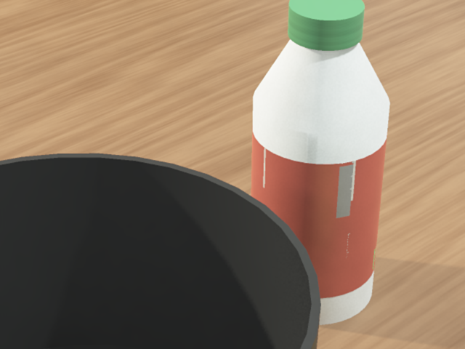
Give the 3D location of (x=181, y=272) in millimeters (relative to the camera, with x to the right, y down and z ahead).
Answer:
(-20, 39, 442)

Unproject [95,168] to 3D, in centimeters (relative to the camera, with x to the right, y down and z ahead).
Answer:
(-5.2, -0.2, 42.8)

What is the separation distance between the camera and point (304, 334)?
37.1cm

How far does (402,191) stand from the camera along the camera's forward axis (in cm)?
58.6

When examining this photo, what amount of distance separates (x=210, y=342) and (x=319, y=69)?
117 millimetres

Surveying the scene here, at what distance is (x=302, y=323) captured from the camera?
0.377 metres

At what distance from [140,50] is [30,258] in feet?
0.993

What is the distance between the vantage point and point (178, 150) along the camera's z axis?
2.035 feet

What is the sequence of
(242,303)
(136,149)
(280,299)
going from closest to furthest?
(280,299) < (242,303) < (136,149)

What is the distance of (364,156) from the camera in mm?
454

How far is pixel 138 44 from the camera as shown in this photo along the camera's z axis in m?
0.733

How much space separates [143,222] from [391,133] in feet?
0.789

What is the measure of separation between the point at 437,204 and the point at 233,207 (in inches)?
7.76

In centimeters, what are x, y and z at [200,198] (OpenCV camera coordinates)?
(-1.2, 0.9, 41.9)

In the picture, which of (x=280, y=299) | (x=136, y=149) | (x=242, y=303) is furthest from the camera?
(x=136, y=149)

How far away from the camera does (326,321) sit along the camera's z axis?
494 millimetres

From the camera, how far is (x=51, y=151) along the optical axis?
618 mm

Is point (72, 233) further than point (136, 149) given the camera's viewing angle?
No

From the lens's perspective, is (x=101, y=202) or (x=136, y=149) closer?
(x=101, y=202)

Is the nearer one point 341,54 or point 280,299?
point 280,299

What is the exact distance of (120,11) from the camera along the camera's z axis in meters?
0.777

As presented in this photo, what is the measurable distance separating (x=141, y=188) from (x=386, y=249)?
16.1 centimetres

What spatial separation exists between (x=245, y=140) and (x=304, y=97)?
188 millimetres
